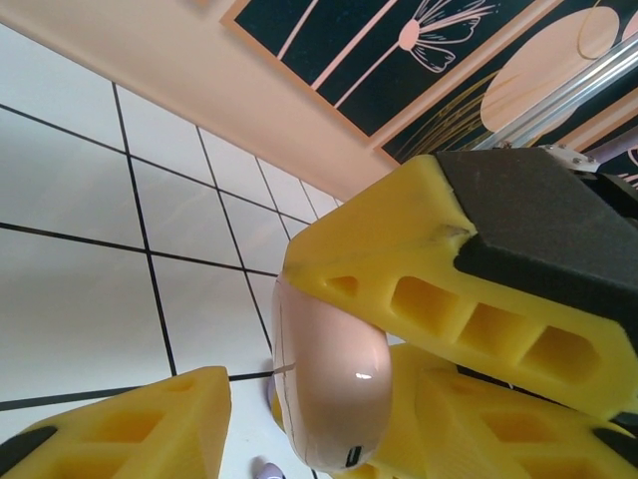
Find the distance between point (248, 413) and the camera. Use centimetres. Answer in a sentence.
It's about 27.4 cm away.

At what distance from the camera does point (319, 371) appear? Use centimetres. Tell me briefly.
7.4 cm.

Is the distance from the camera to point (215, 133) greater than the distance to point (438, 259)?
Yes

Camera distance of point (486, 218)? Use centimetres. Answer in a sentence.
Its depth is about 6.6 cm.

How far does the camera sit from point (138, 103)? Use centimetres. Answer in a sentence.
It's 39.0 cm away.

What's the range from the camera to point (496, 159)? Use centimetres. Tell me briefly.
8.8 cm.

